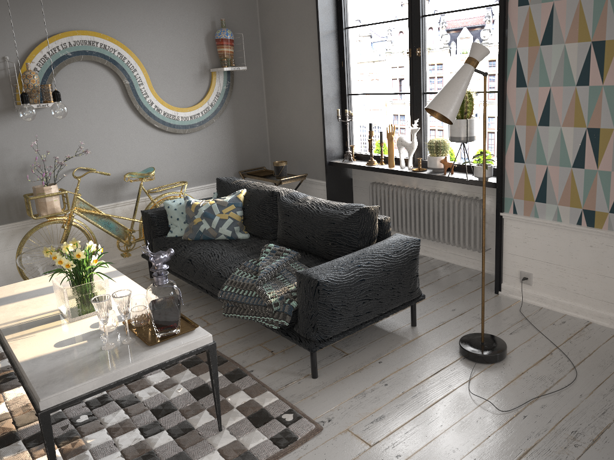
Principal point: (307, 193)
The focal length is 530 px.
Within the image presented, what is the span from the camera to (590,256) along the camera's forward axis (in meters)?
3.23

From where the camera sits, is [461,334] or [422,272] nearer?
[461,334]

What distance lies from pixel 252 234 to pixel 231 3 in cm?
244

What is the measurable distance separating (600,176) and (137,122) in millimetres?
3681

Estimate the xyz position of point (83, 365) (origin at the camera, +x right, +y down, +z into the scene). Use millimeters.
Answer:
(-909, 696, 2153)

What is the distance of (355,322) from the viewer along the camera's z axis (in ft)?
9.54

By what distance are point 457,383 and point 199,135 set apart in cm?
341

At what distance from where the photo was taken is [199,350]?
2312 millimetres

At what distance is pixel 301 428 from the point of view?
2430 mm

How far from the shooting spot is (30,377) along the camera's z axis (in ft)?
6.85

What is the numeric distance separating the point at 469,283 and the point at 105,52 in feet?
11.5

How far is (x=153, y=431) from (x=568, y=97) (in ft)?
9.55

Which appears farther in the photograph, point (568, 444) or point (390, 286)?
point (390, 286)

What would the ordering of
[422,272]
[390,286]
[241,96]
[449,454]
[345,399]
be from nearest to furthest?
[449,454], [345,399], [390,286], [422,272], [241,96]

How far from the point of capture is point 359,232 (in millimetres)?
3270

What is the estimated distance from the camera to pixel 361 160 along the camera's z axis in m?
4.88

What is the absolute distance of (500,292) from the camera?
3.74 metres

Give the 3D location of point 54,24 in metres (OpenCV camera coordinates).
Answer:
(-2.02, -1.35, 4.24)

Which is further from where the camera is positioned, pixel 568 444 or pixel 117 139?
pixel 117 139

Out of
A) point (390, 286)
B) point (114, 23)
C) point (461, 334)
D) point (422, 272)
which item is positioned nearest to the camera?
point (390, 286)

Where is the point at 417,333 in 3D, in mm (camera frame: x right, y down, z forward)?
(680, 862, 3259)

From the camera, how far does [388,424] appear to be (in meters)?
2.45

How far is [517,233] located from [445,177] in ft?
2.18
